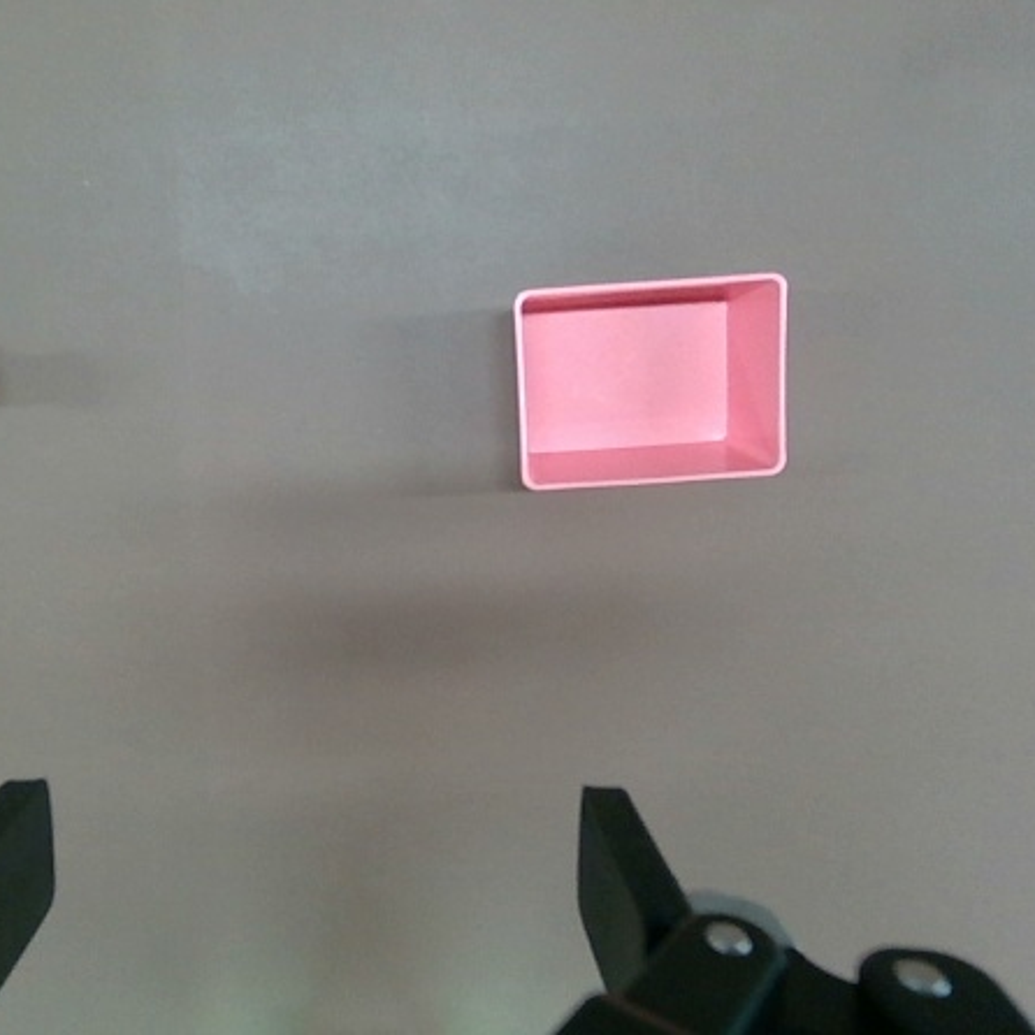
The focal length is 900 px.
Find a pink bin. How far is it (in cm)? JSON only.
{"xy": [648, 379], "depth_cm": 55.0}
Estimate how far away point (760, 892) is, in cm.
60.8
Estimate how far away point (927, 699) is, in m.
0.58
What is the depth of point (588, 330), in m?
0.55
